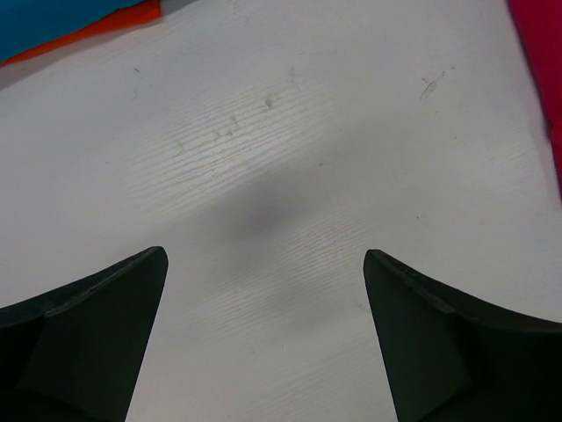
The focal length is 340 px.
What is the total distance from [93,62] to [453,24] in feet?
0.91

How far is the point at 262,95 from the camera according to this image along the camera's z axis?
0.867 ft

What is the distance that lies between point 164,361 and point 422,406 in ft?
0.82

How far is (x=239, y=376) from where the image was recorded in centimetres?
29.5

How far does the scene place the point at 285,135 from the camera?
269 millimetres

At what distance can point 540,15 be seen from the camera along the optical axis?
10.20 inches

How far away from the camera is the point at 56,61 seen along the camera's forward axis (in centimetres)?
25.2

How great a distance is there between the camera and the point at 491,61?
27.1 centimetres

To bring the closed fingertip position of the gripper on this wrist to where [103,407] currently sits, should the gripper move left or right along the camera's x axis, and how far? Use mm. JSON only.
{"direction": "left", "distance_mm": 45}

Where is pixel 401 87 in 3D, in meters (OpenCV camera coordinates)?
(0.098, -0.102, 0.269)

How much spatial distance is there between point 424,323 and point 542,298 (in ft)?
0.96

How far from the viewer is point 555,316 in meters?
0.30

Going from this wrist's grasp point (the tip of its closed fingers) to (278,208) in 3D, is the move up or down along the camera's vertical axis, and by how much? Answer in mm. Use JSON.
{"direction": "up", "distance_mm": 23}

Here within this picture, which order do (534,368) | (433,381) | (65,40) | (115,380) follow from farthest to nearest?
(65,40), (115,380), (433,381), (534,368)

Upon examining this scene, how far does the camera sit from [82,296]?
0.299 ft

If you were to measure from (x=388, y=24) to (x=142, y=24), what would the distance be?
0.19 metres

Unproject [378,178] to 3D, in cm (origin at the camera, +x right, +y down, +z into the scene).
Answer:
(8.2, -3.1, 27.8)

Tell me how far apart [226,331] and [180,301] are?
0.150ft

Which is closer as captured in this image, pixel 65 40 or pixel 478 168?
pixel 65 40

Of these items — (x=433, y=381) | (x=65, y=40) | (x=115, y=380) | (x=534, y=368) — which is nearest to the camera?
(x=534, y=368)

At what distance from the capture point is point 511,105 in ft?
0.91

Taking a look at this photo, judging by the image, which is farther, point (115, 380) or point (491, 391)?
point (115, 380)

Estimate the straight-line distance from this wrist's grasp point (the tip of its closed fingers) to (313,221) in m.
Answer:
0.14

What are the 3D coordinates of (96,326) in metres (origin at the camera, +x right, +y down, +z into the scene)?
(-0.050, 0.031, 0.095)

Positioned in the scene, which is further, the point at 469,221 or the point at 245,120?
the point at 469,221

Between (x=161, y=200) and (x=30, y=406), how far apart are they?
0.686ft

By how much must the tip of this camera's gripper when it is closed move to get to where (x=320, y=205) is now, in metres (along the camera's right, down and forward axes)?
(0.040, -0.026, 0.129)
